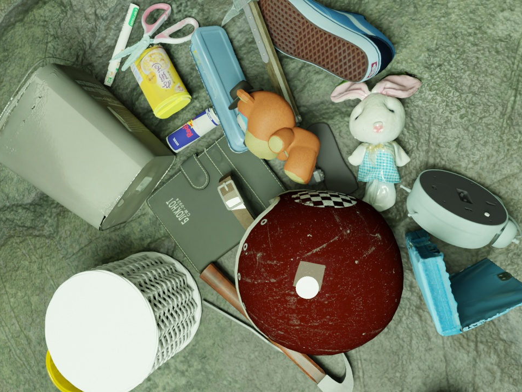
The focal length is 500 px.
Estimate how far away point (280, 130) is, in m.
0.671
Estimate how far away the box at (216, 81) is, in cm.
80.7
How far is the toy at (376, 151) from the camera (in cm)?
71.6
